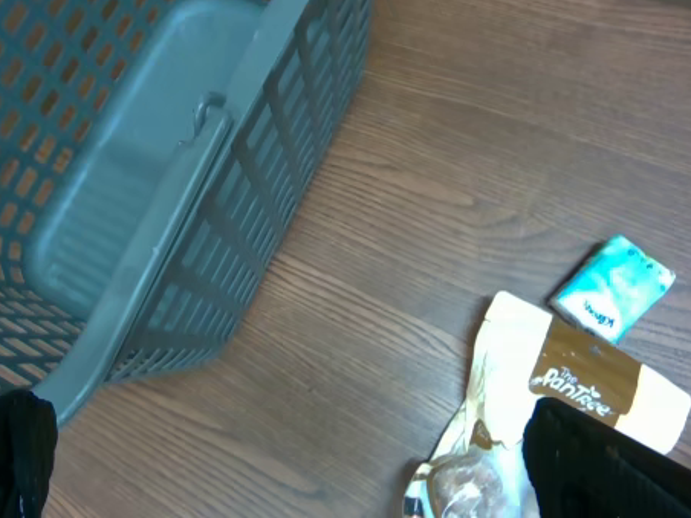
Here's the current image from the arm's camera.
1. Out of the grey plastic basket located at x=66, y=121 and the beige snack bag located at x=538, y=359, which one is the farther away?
grey plastic basket
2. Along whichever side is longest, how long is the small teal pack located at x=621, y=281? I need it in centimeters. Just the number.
7.6
